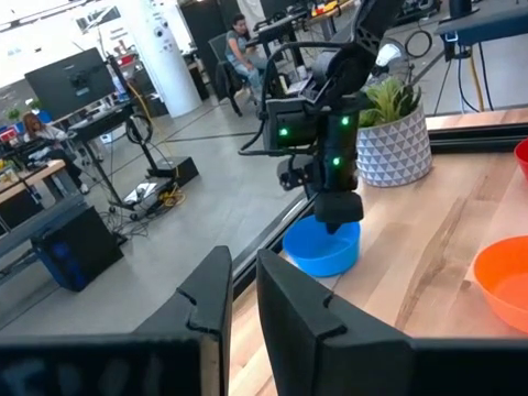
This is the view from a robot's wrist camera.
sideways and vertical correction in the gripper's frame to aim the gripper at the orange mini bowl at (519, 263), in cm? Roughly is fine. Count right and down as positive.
+34, +15
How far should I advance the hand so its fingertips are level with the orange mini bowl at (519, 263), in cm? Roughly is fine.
26
